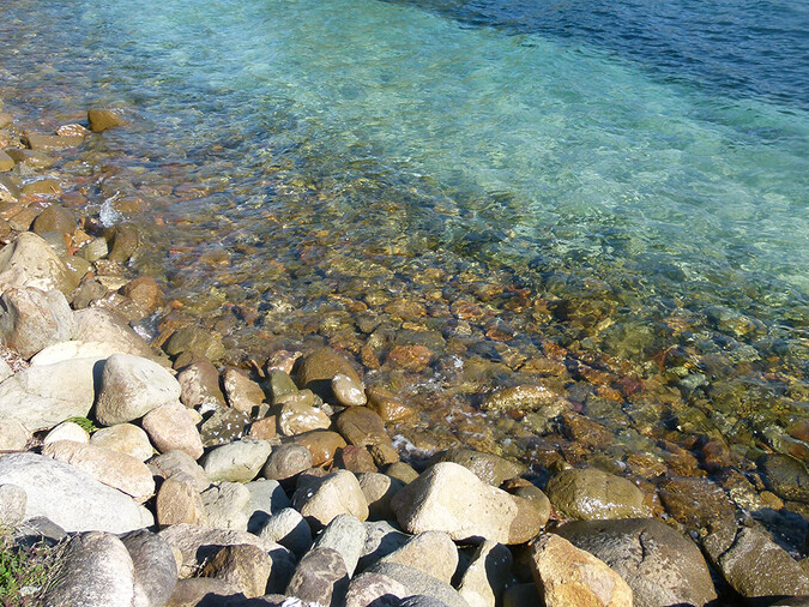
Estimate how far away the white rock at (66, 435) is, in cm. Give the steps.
Opposite edges: (43, 440), (90, 435)
Actual span ≈ 33.4 cm
Span in pixels = √((90 − 43)² + (440 − 435)²) = 47 px
Focal length ≈ 750 px
Depth = focal length × actual span / span in pixels = 750 × 33.4 / 47 = 533.0 cm
